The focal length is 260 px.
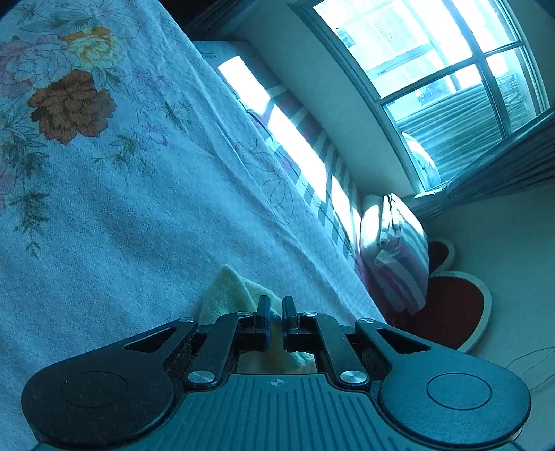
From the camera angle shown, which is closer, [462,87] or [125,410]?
[125,410]

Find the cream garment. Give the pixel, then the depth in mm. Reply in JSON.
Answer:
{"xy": [225, 295], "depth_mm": 158}

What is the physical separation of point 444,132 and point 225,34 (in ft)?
6.964

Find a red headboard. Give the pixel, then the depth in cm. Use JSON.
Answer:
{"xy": [454, 309], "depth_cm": 127.7}

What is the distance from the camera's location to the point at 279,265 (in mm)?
219

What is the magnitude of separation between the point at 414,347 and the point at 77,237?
15.2 centimetres

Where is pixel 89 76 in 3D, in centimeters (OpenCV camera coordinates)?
(-13.2, -11.5, 11.8)

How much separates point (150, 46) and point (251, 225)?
0.202 metres

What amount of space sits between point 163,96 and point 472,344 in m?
1.596

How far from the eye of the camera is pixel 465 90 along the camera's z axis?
61.03 inches

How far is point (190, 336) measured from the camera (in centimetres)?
8.4

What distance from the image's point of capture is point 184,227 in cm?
15.8

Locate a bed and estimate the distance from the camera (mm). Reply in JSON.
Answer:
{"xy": [146, 194], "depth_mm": 142}

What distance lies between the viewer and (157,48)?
0.591 feet

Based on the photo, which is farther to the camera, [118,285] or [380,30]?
[380,30]

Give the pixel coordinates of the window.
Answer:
[434,69]

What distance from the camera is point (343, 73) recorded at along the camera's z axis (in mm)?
1332

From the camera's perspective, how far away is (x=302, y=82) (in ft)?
4.659

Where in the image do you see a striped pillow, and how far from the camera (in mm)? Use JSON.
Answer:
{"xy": [399, 253], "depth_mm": 1213}

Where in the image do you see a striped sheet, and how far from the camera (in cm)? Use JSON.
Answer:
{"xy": [312, 163], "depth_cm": 121.8}

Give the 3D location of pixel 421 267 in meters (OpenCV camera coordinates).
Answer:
(0.788, 0.149, 1.267)

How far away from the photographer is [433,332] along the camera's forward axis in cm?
128.1

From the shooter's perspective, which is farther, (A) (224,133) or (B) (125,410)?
(A) (224,133)
